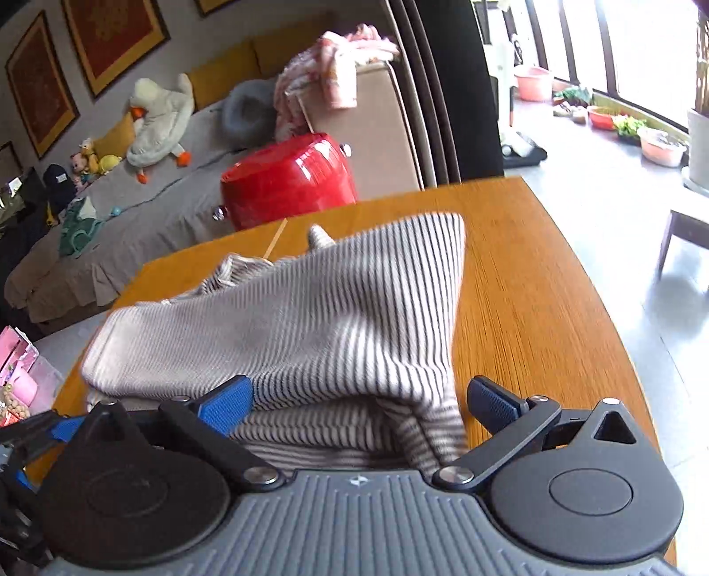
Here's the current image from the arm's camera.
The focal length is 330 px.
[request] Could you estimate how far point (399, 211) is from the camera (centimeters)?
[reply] 30.9 cm
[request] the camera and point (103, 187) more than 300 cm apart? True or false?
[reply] false
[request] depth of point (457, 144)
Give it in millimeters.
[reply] 1144 mm
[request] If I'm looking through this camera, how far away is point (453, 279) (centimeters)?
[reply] 16.8 cm
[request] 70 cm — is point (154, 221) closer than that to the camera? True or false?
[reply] false
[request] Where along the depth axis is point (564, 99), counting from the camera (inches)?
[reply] 84.8 in
